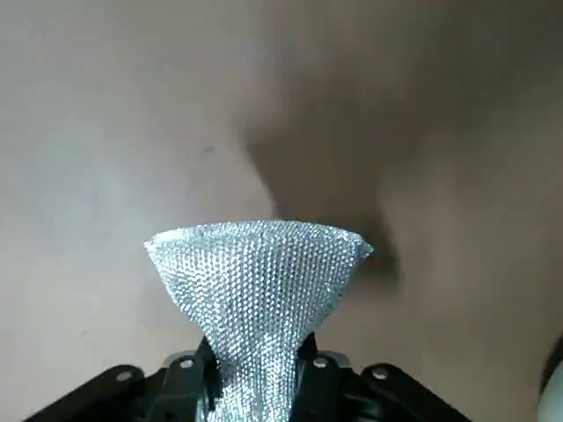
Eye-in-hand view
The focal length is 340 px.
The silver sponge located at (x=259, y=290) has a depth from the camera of 115 millimetres.
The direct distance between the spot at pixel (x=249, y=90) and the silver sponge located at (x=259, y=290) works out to 96 millimetres.
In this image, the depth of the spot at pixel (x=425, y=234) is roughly 193 millimetres.
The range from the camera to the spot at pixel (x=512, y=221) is 190 millimetres.
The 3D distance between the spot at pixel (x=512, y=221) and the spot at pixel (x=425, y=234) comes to 49 millimetres.
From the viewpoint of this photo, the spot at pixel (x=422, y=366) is 238 millimetres away.
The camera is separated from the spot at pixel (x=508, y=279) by 207 millimetres.
